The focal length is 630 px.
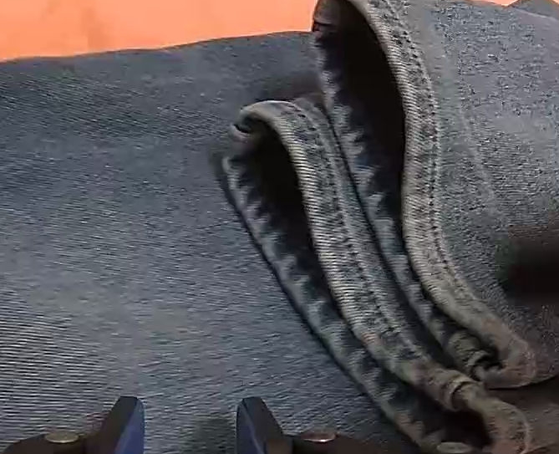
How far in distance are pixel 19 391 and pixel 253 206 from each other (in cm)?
11.1

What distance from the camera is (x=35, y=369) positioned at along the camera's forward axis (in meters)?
0.159

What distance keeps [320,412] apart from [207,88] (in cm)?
15.9

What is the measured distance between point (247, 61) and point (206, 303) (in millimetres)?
140

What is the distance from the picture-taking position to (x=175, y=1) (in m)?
0.332

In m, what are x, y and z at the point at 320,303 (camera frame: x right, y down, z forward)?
(0.014, 0.025, 0.204)

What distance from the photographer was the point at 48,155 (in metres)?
0.229

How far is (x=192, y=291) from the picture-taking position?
0.199 metres

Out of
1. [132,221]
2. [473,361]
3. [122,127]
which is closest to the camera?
[473,361]

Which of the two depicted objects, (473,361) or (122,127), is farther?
(122,127)

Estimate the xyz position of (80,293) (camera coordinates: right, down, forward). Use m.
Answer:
(-0.062, 0.021, 0.185)

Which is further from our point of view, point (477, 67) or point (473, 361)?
point (477, 67)

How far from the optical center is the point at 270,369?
0.184 metres

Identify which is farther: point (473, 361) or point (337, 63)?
point (337, 63)

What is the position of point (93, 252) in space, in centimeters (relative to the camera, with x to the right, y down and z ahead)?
(-6.3, 0.8, 20.1)

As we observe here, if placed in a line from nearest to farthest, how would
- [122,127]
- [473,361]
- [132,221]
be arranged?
[473,361] < [132,221] < [122,127]

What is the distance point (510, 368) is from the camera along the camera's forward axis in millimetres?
173

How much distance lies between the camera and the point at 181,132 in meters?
0.255

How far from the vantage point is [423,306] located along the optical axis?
0.624ft

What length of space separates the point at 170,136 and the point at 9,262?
0.091 metres

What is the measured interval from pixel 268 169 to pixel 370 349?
0.270ft

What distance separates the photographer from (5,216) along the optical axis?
205mm
